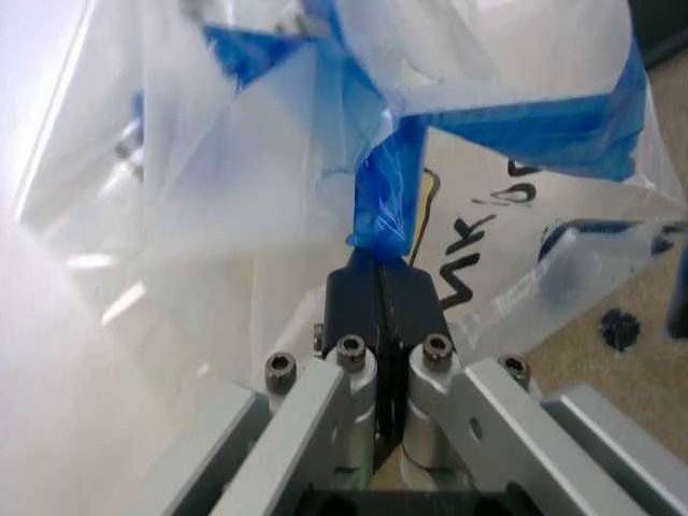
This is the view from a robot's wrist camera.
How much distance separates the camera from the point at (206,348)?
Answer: 11.2 in
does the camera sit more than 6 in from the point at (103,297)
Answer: yes
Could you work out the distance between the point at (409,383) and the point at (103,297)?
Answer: 9.7 in
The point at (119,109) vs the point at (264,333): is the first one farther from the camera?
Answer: no
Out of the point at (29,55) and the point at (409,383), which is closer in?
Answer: the point at (409,383)
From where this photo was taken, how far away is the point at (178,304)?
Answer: 10.4 in
